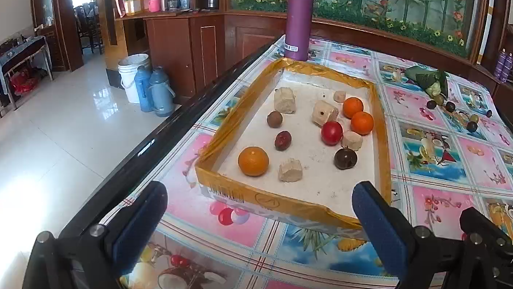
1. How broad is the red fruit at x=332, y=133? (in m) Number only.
0.030
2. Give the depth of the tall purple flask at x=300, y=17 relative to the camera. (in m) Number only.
0.488
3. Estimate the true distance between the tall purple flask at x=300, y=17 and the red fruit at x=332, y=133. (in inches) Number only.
13.1
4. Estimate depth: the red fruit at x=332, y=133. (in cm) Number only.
27.6
